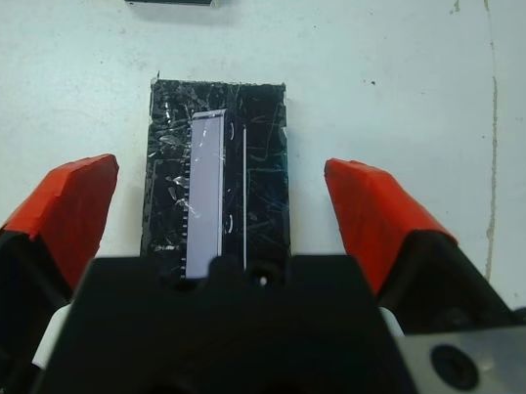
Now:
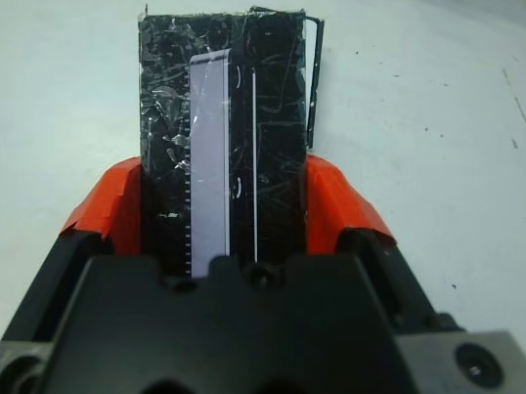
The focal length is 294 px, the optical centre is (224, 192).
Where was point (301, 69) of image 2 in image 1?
moved
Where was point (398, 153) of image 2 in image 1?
out of view
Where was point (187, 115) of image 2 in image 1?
moved
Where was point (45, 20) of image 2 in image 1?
out of view
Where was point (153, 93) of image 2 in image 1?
moved
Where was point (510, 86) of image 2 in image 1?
out of view
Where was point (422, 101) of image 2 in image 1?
out of view
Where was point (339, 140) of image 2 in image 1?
out of view
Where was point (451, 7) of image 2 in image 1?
out of view
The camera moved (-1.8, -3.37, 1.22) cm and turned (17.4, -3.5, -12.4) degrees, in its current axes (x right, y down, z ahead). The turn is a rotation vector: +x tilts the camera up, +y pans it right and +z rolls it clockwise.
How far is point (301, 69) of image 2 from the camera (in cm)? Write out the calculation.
In image 1: it moved, so can't triangulate
Depth ~ 11.2 cm
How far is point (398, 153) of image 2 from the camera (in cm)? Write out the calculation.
In image 1: out of view, so can't triangulate
Depth ~ 17.5 cm
